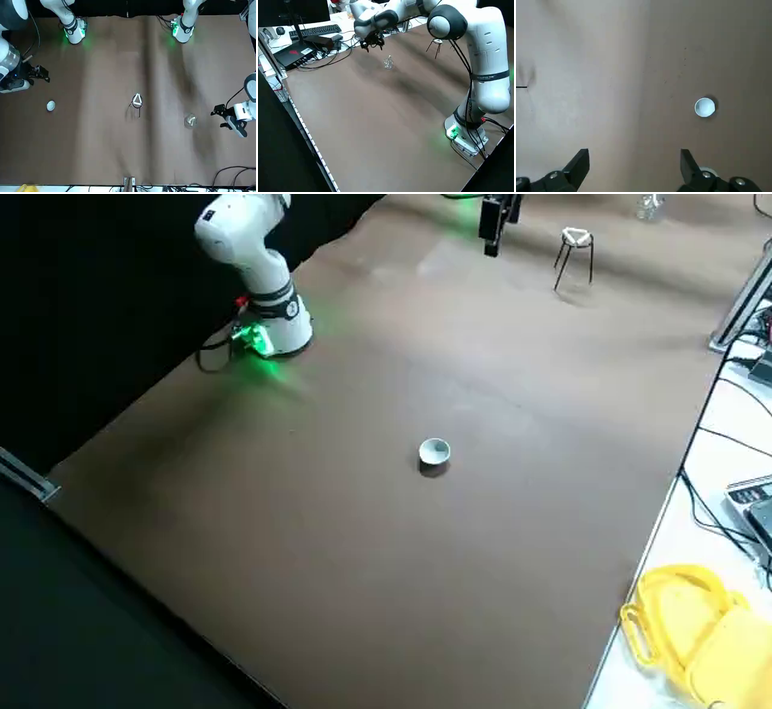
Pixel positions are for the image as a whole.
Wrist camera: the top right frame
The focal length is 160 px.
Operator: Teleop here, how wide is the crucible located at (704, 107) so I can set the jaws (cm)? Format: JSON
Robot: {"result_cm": 6.9}
